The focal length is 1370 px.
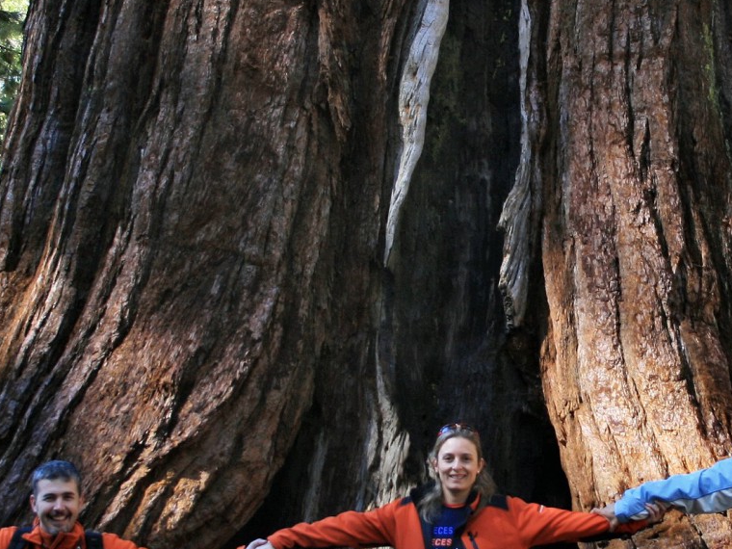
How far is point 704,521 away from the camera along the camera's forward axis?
5.57 metres

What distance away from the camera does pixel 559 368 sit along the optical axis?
6.24m

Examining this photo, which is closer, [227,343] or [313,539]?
[313,539]

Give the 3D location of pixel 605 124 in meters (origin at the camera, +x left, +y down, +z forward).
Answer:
(-1.11, -0.70, 6.34)

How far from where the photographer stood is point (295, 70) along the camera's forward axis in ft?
22.1

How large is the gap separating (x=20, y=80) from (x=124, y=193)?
949mm

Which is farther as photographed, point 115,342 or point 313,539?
point 115,342

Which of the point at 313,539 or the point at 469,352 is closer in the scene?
the point at 313,539

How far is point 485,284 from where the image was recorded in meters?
6.76

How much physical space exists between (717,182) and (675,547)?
1778 mm

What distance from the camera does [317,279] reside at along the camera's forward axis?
6590mm

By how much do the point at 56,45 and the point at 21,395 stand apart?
1.82m

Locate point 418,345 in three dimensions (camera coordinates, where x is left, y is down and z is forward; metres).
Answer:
(-0.26, 0.34, 6.68)

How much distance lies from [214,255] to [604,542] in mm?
2241

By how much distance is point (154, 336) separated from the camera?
6.33m

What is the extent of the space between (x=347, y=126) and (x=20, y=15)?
16836 mm

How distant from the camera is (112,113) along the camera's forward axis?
6.79 m

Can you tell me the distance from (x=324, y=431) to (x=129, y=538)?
1.04m

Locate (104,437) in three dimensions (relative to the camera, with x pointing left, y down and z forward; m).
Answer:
(1.10, 0.70, 6.11)

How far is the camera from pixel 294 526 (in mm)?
5670

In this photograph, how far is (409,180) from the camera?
6.73 m
